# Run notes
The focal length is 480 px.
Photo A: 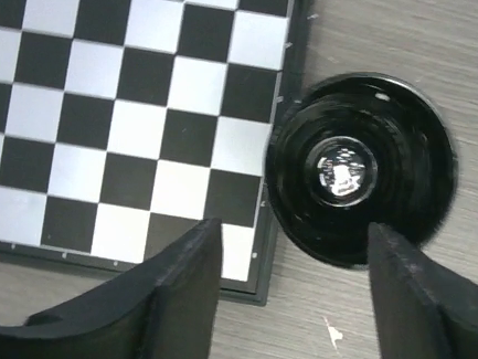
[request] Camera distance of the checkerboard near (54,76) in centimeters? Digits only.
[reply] 34.0
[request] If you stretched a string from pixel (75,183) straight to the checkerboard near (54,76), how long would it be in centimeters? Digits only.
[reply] 7.4
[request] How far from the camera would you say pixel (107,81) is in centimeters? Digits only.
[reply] 33.5
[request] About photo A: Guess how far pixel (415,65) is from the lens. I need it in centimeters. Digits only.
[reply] 33.0
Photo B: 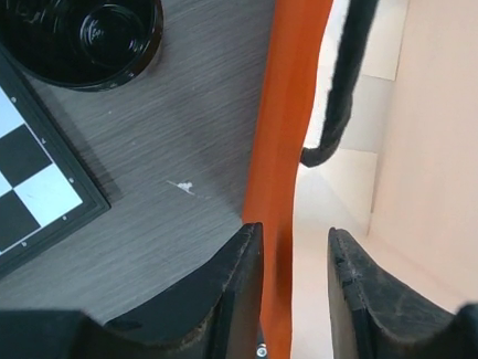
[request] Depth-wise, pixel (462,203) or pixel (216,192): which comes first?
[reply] pixel (462,203)
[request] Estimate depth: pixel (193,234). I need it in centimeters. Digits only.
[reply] 40.4
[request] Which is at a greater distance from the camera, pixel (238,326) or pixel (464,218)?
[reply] pixel (464,218)
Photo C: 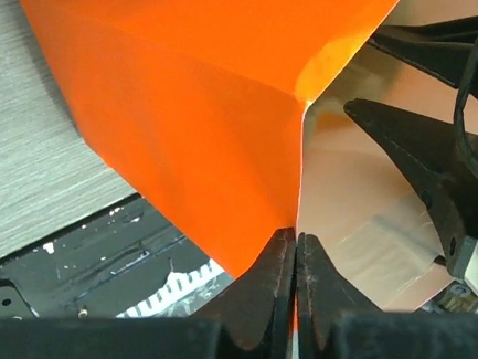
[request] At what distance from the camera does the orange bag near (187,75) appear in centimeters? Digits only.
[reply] 16.2
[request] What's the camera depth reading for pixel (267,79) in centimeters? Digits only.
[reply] 12.4
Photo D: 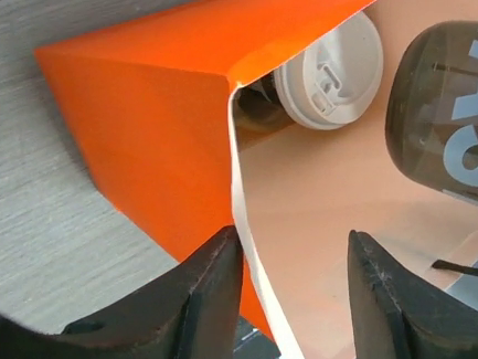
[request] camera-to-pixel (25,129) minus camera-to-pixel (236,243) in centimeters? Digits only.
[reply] 20.7
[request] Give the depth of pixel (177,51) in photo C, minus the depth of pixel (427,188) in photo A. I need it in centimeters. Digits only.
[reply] -6.3
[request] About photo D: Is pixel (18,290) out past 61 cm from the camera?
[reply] Nope
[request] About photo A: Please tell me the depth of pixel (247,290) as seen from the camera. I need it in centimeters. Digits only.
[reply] 32.3
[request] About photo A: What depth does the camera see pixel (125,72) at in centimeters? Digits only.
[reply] 33.3
